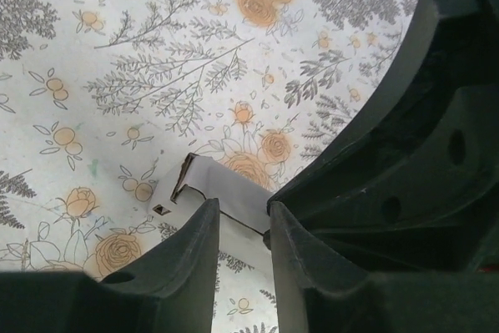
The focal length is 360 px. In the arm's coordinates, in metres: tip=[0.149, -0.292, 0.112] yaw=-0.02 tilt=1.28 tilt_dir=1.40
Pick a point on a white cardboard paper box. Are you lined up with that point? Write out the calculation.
White cardboard paper box: at (199, 179)
Where the gripper would land if it went straight down: (246, 208)
Gap right in the image ≈ -0.014 m
Gap up in the image ≈ 0.017 m
Image right, in the arm's axes = (cos(yaw), sin(yaw)) = (cos(-0.02), sin(-0.02)) = (1.000, -0.020)
Image up, in the arm's axes = (-sin(yaw), cos(yaw)) = (0.020, 1.000)
Move = gap right × image right + gap up × image up = -0.014 × (1.000, -0.020) + 0.017 × (0.020, 1.000) = (-0.014, 0.017) m
Goal = tip + move = (0.149, -0.292) + (-0.014, 0.017) = (0.135, -0.275) m
Length of the move = √((-0.014)² + 0.017²) = 0.022 m
Lined up (within 0.02 m)? 0.022 ≥ 0.02, so no
